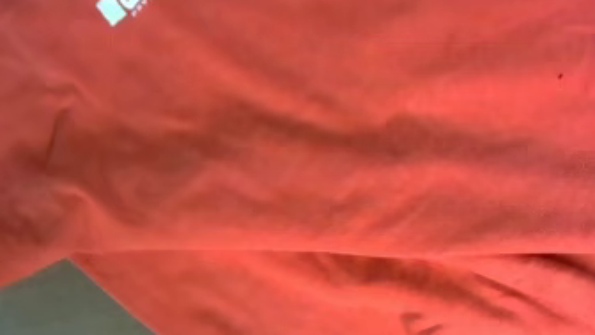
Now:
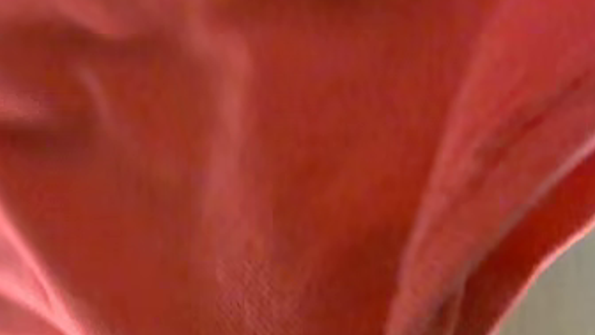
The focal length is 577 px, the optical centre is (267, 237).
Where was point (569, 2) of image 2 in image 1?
[227, 184]
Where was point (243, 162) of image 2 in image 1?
[105, 259]
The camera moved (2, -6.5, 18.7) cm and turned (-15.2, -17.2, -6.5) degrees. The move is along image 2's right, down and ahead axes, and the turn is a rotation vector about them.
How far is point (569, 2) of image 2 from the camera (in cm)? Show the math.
Match in image 1: (227, 184)
Lens distortion: small
With the camera's turn undone = (227, 184) rotated by (15.2, 17.2, 6.5) degrees = (423, 23)
Disparity in x = 423 - 569 = -146 px
Pixels from centre = 423 - 267 = 156 px
Depth = (focal length · move right - pixels from centre · move ahead) / disparity = (577 · 2 - 156 · 18.7) / (-146) = (1154 - 2917.2) / (-146) = -1763.2 / (-146) = 12.1 cm
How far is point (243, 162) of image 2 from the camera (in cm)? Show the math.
Match in image 1: (105, 259)
Lens distortion: small
With the camera's turn undone = (105, 259) rotated by (15.2, 17.2, 6.5) degrees = (288, 96)
Disparity in y = 96 - 162 = -66 px
Pixels from centre = 96 - 237 = -141 px
Depth = (focal length · move down - pixels from centre · move ahead) / disparity = (577 · (-6.5) - (-141) · 18.7) / (-66) = (-3750.5 - (-2636.7)) / (-66) = -1113.8 / (-66) = 16.9 cm
